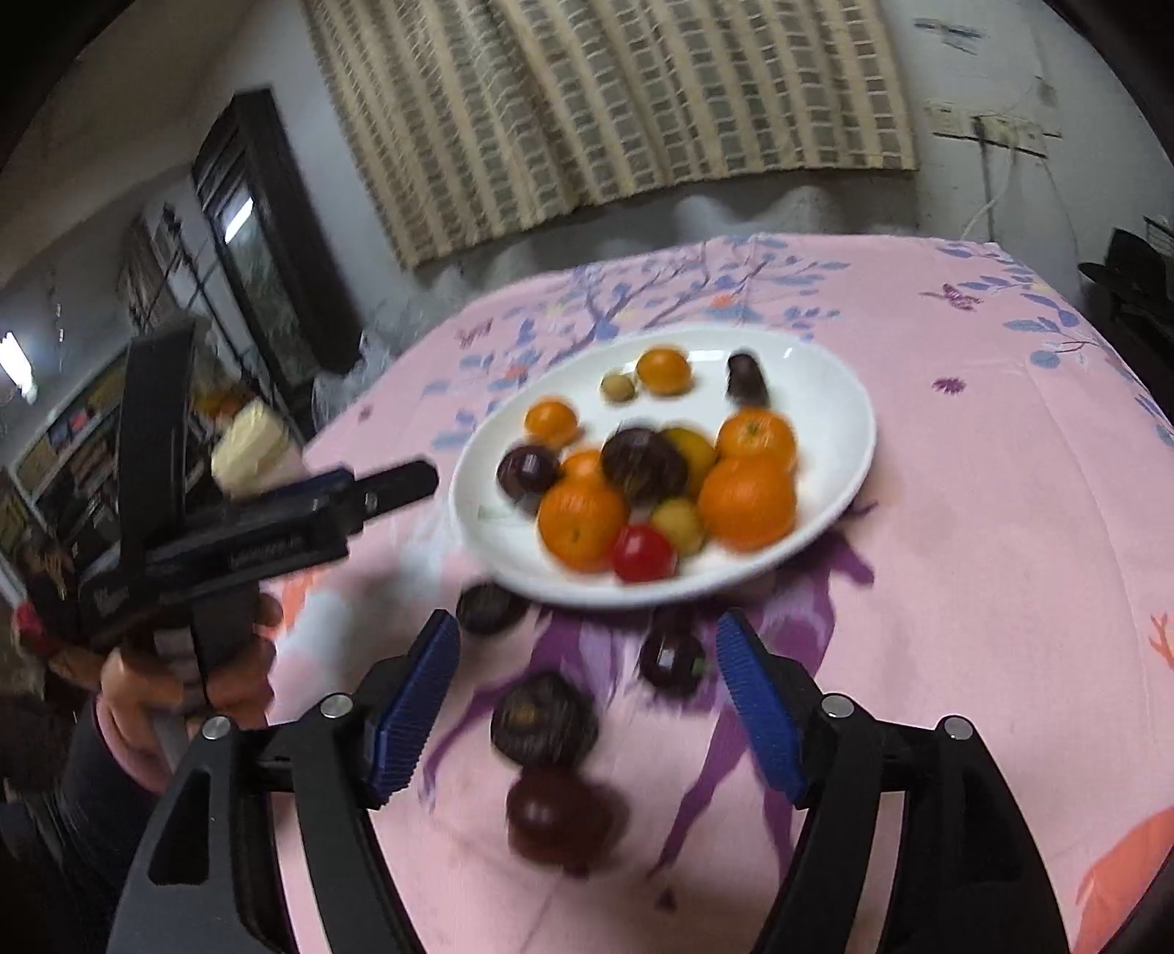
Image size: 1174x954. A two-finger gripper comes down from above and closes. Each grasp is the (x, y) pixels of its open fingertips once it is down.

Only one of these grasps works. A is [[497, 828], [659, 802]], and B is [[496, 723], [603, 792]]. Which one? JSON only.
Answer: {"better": "A", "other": "finger_hits_object"}

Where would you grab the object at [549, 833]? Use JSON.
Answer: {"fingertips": [[482, 767], [614, 741]]}

